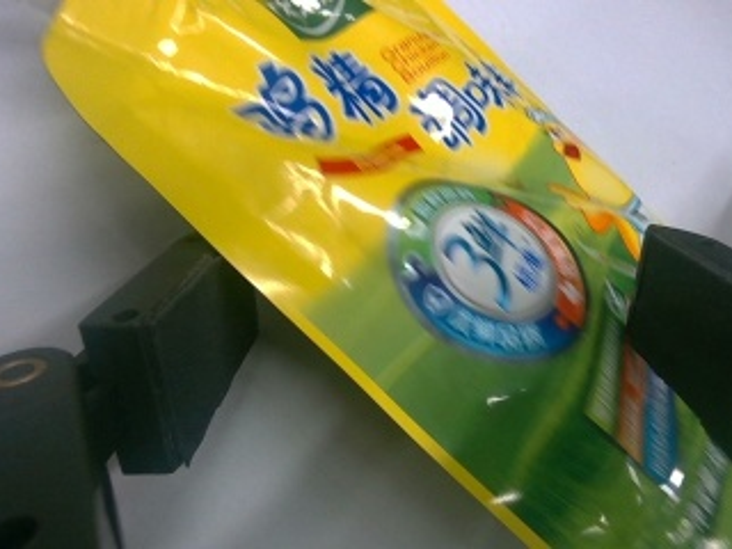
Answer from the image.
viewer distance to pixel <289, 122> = 9.0 centimeters
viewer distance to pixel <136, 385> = 6.8 centimeters
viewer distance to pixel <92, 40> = 8.5 centimeters
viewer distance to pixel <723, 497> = 8.8 centimeters
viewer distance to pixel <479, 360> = 8.3 centimeters
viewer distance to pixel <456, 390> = 8.0 centimeters
